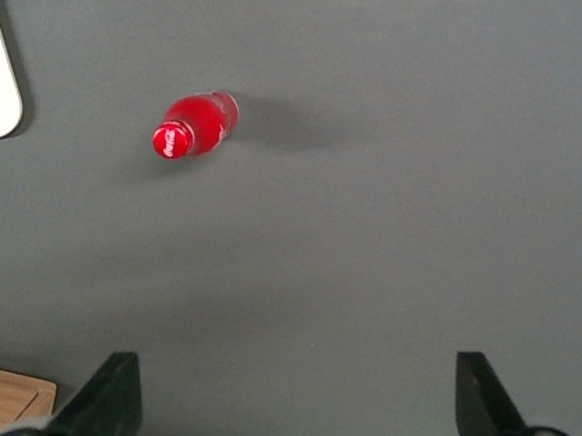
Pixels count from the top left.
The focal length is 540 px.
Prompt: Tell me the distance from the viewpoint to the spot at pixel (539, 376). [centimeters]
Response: 66.9 cm

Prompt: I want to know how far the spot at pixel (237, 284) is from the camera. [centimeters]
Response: 63.3 cm

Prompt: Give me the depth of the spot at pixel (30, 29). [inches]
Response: 21.7 in

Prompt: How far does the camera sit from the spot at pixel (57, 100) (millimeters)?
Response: 572 mm

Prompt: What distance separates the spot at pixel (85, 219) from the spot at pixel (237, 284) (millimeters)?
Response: 183 mm

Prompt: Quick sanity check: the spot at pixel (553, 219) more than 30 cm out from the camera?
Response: yes

